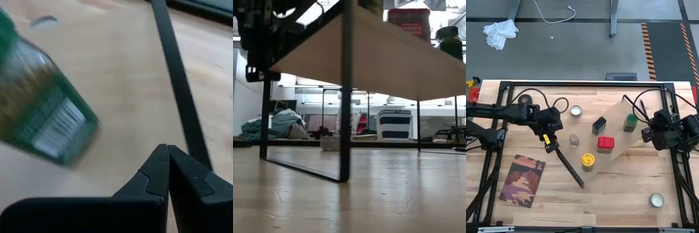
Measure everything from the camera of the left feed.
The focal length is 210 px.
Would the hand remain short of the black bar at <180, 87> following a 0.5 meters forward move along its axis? nope
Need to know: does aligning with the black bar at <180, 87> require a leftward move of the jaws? nope
